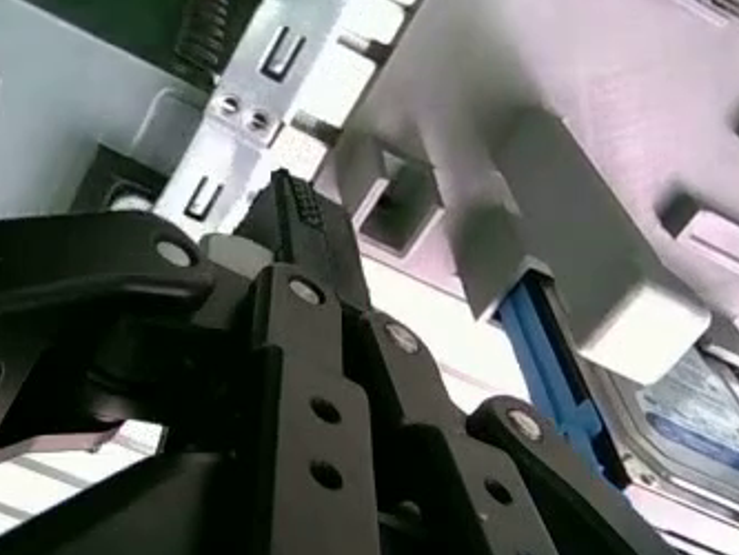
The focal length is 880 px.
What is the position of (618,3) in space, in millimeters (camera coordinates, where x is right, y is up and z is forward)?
(92, 103, 349)

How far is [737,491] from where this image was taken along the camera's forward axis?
0.986 feet

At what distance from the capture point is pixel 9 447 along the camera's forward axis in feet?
0.31

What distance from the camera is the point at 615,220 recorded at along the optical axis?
0.937 feet

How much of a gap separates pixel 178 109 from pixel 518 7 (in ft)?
0.63

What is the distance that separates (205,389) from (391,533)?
0.03m

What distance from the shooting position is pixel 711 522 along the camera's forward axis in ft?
0.94

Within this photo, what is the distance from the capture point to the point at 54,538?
7.0 cm

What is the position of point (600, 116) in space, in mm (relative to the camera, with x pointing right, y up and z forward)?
(91, 65, 372)

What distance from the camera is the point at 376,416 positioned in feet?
0.36

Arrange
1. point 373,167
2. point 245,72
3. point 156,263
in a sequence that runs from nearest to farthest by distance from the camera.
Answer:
point 156,263 → point 245,72 → point 373,167

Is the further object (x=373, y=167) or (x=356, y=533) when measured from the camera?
(x=373, y=167)

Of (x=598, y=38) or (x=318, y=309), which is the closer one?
(x=318, y=309)

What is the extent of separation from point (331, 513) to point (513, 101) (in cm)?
30.8

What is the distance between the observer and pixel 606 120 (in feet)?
1.23

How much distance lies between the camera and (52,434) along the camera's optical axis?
100mm

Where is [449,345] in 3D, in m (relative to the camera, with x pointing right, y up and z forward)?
(0.037, -0.033, 0.433)

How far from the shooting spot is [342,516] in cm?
7.9

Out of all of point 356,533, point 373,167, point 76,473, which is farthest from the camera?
point 76,473

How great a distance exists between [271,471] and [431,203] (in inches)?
10.72

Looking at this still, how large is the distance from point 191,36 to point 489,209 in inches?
7.83

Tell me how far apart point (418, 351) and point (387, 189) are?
0.813 ft
